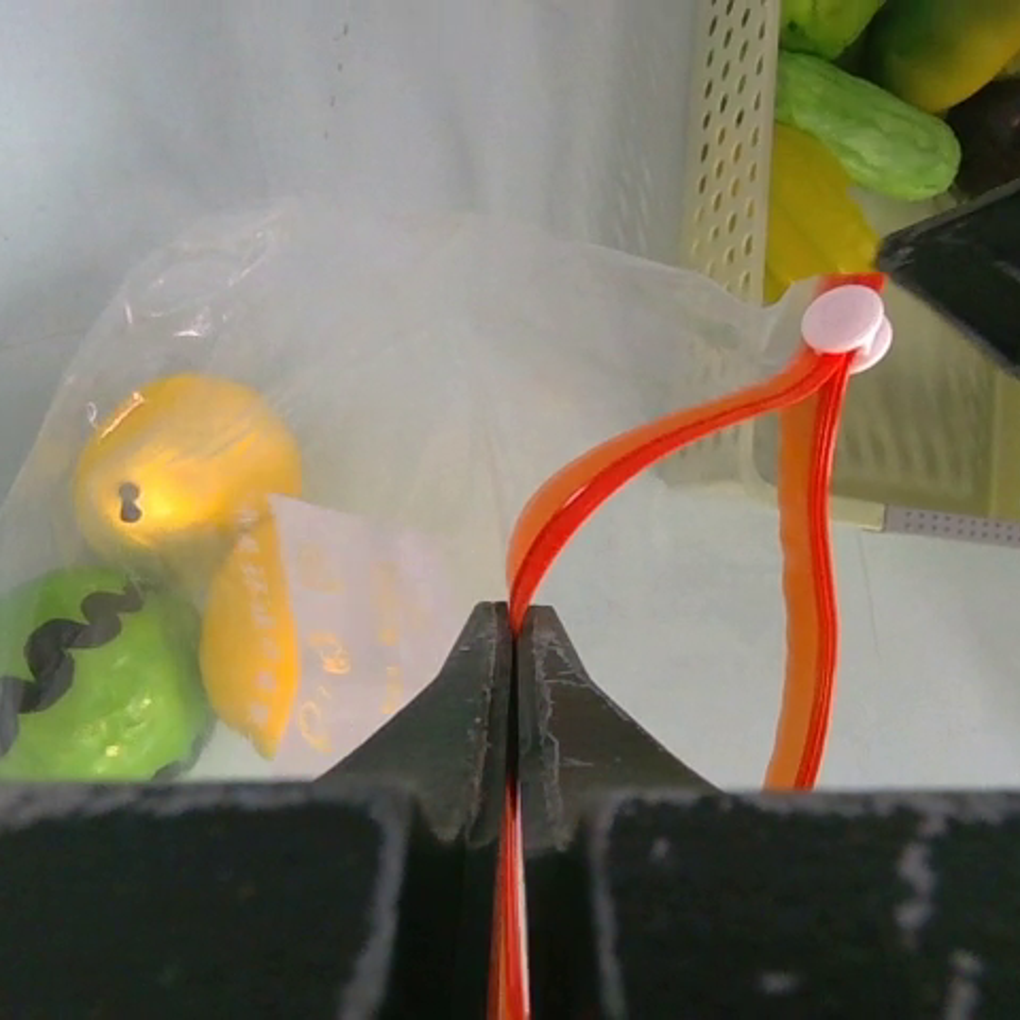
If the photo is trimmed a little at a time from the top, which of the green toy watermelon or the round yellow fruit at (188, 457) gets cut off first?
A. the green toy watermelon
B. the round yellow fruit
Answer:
B.
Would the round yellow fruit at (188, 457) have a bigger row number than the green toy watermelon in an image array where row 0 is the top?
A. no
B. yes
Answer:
A.
